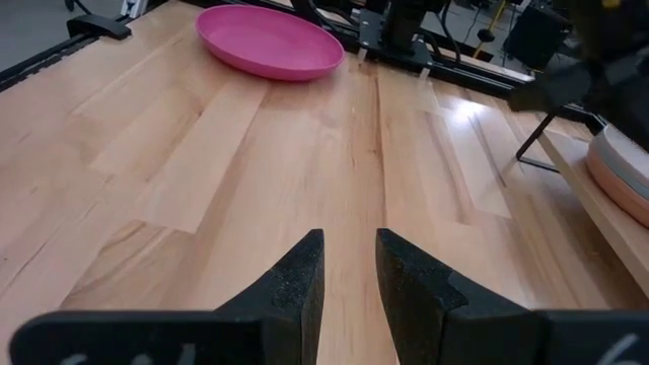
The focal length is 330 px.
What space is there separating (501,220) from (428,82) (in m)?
0.288

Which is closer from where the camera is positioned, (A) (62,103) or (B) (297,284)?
(B) (297,284)

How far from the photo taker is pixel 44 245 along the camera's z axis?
18.9 centimetres

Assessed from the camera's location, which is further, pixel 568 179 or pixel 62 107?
pixel 568 179

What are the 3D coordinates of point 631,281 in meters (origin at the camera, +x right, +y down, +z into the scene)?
(0.286, 0.090, 0.302)

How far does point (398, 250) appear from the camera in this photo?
8.8 centimetres

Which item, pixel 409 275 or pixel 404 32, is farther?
pixel 404 32

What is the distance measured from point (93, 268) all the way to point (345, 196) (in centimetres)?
18.4

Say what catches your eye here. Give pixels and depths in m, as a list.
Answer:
- pink plate [269,42]: 0.463 m

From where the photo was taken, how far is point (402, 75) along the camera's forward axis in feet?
1.699

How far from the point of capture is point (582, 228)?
1.126 feet

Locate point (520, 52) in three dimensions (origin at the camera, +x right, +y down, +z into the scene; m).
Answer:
(2.139, -1.429, 3.524)

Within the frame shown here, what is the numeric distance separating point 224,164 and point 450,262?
0.201 metres

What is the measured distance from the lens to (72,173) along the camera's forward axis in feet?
0.754

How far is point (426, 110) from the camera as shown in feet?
1.479

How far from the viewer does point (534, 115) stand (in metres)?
0.547

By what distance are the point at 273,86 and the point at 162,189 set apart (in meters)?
0.199

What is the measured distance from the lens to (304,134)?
336 millimetres
